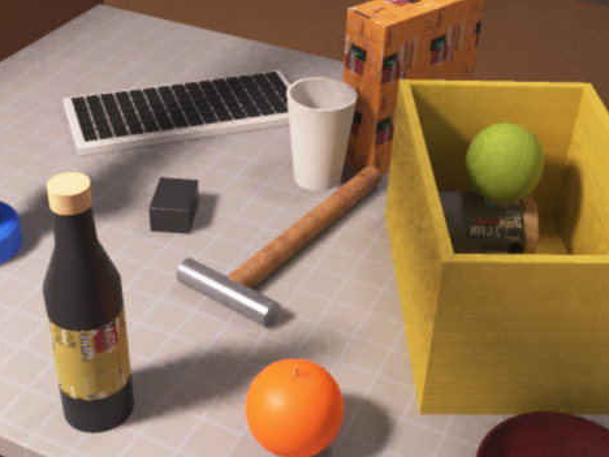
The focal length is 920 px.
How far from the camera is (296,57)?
1.358 m

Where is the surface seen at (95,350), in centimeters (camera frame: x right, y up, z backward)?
(-16.3, -9.5, -72.1)

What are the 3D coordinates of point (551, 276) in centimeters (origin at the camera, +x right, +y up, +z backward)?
(19.2, -3.7, -71.5)

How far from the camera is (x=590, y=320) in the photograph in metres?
0.744

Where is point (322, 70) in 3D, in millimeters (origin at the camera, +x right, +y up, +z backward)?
(26, 228, -1327)

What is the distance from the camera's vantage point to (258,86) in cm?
125.2

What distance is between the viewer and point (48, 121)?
1.184 m

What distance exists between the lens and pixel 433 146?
982 mm

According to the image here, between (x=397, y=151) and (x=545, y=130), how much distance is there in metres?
0.164

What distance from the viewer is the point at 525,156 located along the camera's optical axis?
88.1cm

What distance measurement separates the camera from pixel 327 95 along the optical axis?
3.517ft

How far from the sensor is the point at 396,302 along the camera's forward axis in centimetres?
92.2

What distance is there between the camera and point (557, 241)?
3.310 ft
